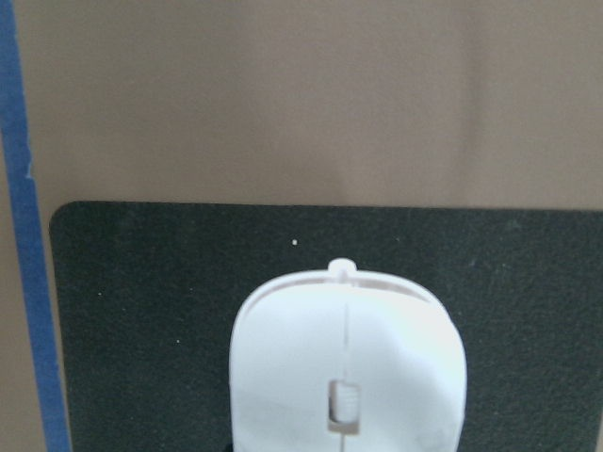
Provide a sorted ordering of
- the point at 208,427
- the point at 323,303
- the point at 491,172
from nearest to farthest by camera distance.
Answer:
the point at 323,303 → the point at 491,172 → the point at 208,427

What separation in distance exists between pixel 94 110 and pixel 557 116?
157mm

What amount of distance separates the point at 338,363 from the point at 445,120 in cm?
8.7

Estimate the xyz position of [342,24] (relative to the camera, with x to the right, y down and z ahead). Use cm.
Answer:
(1.3, -6.6, 14.2)

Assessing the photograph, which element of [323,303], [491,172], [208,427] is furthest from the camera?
[208,427]

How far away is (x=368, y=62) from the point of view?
14.4 centimetres

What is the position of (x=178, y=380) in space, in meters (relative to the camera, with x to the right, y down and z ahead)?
(-0.048, 0.060, 0.170)

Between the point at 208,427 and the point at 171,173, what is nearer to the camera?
the point at 171,173

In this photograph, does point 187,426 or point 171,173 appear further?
point 187,426

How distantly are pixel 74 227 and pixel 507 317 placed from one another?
0.531 feet

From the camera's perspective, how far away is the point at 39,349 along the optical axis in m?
0.169

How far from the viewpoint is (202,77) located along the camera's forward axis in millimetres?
146

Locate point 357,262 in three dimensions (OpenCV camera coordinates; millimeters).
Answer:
(20, 13, 159)

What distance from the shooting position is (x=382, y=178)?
0.152 metres

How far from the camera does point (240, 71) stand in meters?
0.145

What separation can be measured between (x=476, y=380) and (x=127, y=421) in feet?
0.453

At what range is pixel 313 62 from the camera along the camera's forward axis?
14.4cm

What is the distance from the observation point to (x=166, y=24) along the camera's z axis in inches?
5.62

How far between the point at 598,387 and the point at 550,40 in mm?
130

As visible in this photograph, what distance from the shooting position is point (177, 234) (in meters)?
0.158

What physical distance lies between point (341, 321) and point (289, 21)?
9.7cm

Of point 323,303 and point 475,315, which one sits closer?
point 323,303

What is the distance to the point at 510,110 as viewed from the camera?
14.6 centimetres
